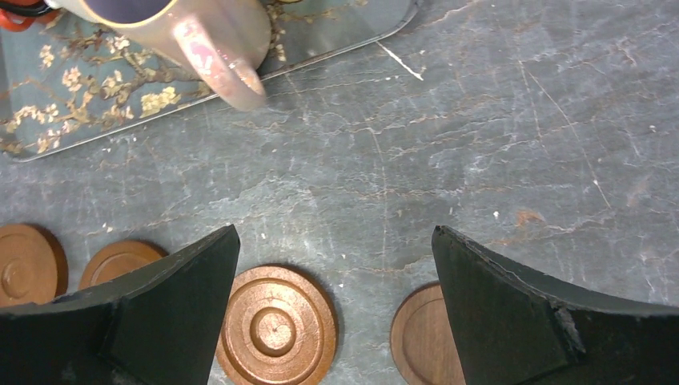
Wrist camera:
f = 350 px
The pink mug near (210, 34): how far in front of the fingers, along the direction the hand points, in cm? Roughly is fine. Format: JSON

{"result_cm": 14}

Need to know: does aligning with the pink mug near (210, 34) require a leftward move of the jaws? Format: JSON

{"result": true}

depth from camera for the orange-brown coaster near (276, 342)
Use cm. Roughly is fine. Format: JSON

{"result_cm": 29}

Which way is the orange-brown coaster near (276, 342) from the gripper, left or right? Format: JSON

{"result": "left"}

